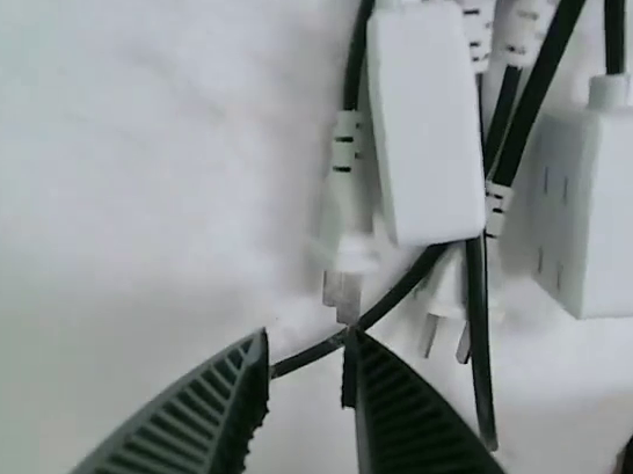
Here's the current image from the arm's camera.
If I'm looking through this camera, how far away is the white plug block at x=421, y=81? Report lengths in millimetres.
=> 105
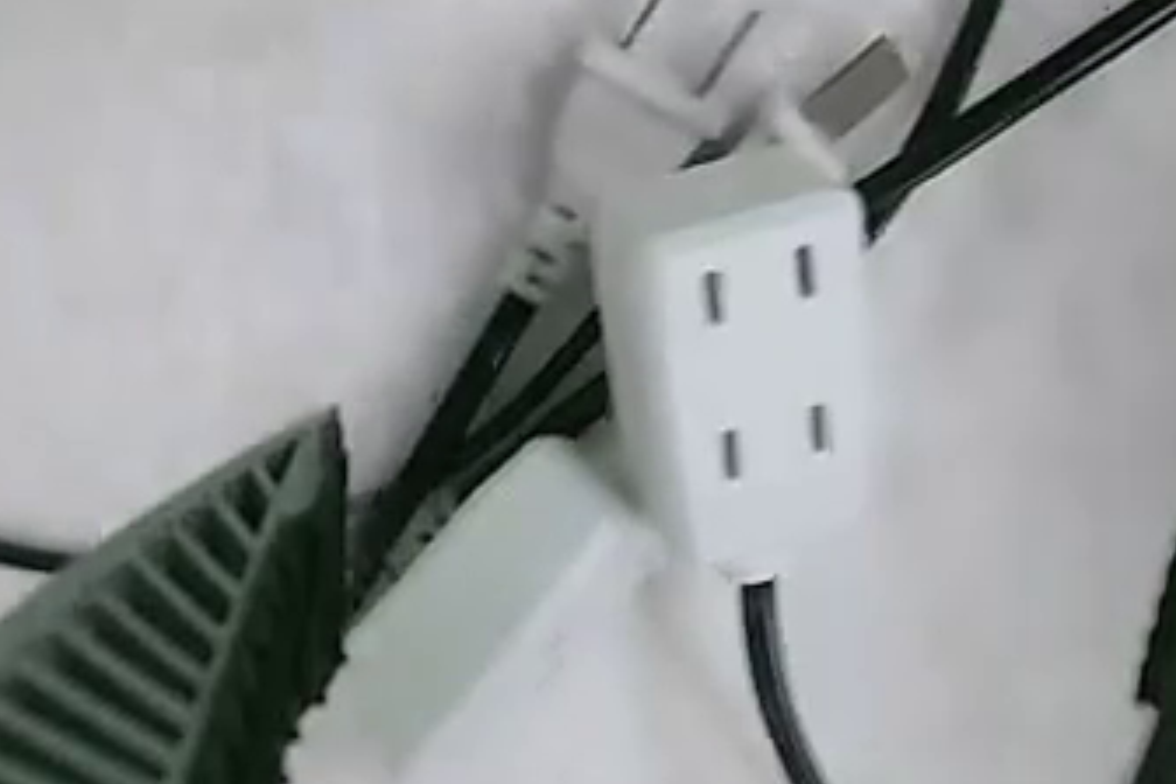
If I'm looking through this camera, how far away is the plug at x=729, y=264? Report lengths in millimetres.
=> 197
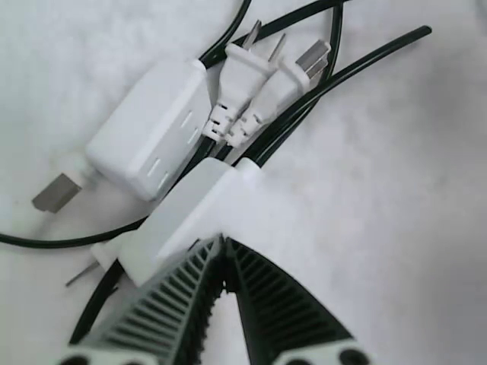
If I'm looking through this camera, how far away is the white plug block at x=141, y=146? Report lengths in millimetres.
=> 110
